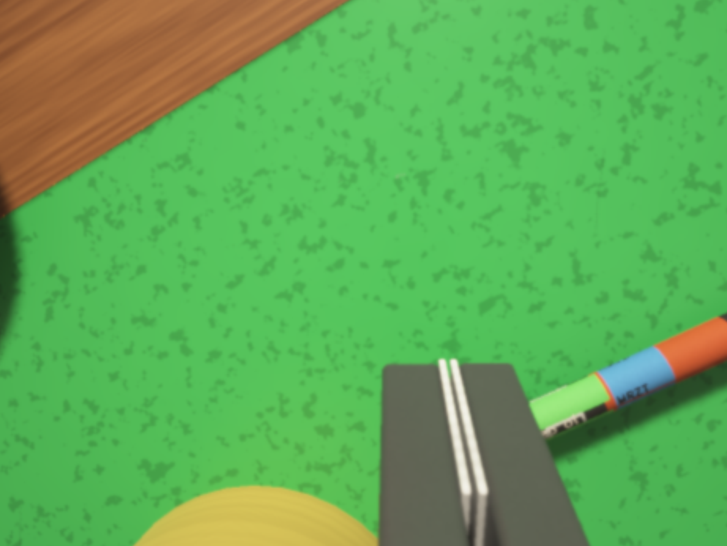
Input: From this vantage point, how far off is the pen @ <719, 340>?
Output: 0.106 metres
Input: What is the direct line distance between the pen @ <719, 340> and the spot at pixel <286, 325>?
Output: 0.093 metres
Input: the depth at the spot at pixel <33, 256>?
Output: 0.131 metres
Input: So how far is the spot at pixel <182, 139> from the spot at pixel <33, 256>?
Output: 0.046 metres
